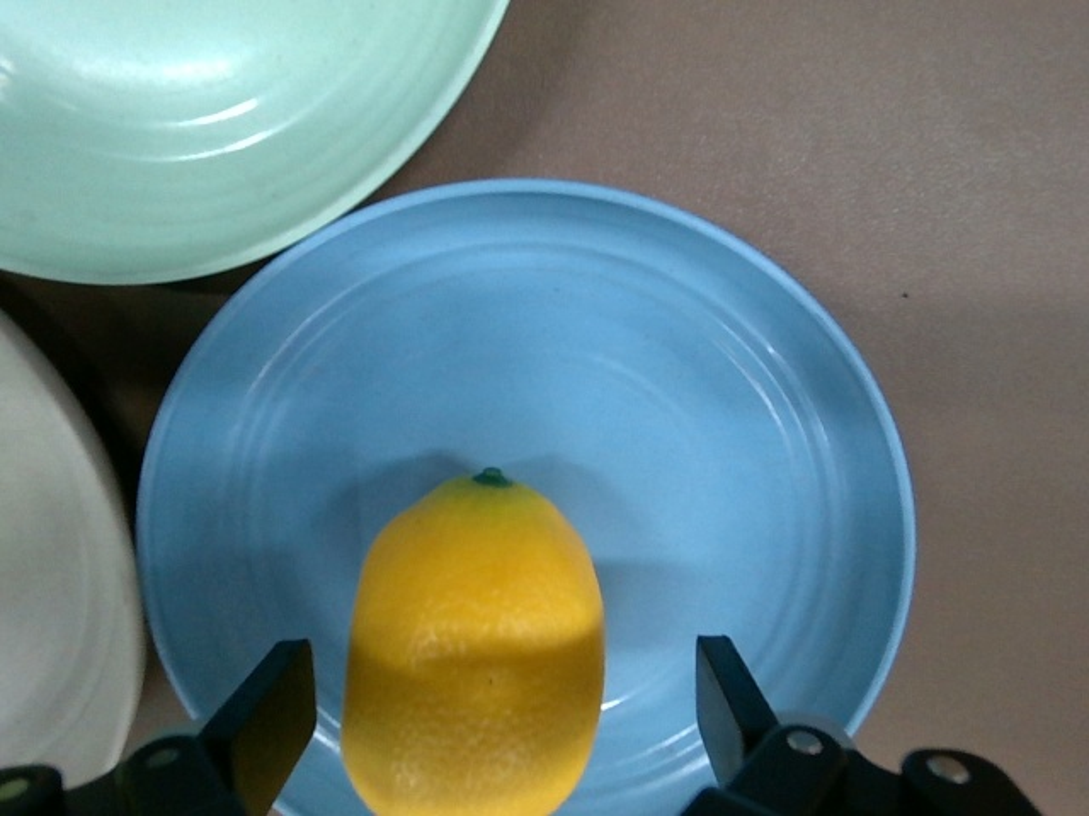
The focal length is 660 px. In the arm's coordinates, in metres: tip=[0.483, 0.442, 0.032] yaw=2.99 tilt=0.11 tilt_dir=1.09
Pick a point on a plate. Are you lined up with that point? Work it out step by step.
Plate: at (581, 339)
Spot straight below the gripper: (505, 650)
Gap right in the picture ≈ 0.020 m
Gap up in the picture ≈ 0.075 m
Picture right, in the arm's axes = (cos(yaw), sin(yaw)) = (cos(2.99), sin(2.99)) = (-0.989, 0.151)
Picture up, in the arm's axes = (-sin(yaw), cos(yaw)) = (-0.151, -0.989)
Move = gap right · picture right + gap up · picture up = 0.020 · (-0.989, 0.151) + 0.075 · (-0.151, -0.989) = (-0.031, -0.071) m
Target = tip + move = (0.483, 0.442) + (-0.031, -0.071) = (0.452, 0.371) m
Distance to move = √((-0.031)² + (-0.071)²) = 0.077 m
Lined up (within 0.02 m)? 0.077 ≥ 0.02, so no
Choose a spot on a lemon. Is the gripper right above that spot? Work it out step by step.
Lemon: at (473, 684)
Spot straight below the gripper: (505, 650)
Gap right in the picture ≈ -0.002 m
Gap up in the picture ≈ 0.016 m (as if seen from straight overhead; perspective puts the point's pixel below the landing spot)
Picture right, in the arm's axes = (cos(yaw), sin(yaw)) = (cos(2.99), sin(2.99)) = (-0.989, 0.151)
Picture up, in the arm's axes = (-sin(yaw), cos(yaw)) = (-0.151, -0.989)
Move = gap right · picture right + gap up · picture up = -0.002 · (-0.989, 0.151) + 0.016 · (-0.151, -0.989) = (0.000, -0.016) m
Target = tip + move = (0.483, 0.442) + (0.000, -0.016) = (0.483, 0.426) m
Distance to move = √(0.000² + (-0.016)²) = 0.016 m
Lined up (within 0.02 m)? 0.016 < 0.02, so yes
